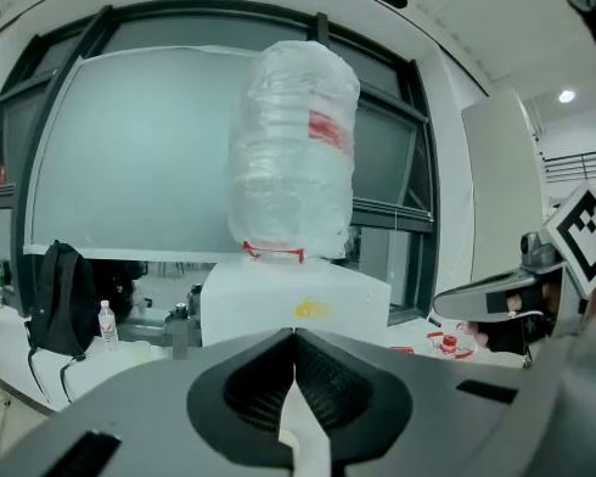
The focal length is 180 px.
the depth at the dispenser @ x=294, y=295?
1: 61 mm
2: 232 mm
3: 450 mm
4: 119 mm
2
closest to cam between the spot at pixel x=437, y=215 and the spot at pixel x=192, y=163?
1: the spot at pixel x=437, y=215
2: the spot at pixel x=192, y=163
2
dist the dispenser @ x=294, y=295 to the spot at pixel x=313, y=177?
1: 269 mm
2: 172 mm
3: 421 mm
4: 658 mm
2
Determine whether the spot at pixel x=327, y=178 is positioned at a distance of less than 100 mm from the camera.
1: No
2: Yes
1
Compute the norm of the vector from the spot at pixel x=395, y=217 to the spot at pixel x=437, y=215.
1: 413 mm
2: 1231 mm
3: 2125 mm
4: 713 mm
1
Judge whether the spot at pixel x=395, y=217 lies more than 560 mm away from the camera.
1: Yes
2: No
1
